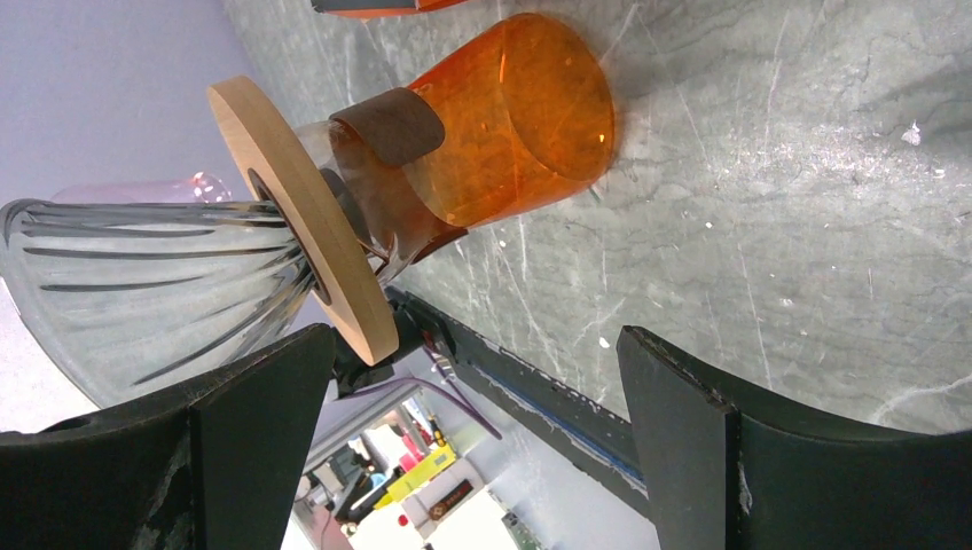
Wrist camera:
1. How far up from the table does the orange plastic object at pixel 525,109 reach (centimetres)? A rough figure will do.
Roughly 9 cm
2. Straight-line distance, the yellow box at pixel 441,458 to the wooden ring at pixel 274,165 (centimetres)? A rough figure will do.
Roughly 111 cm
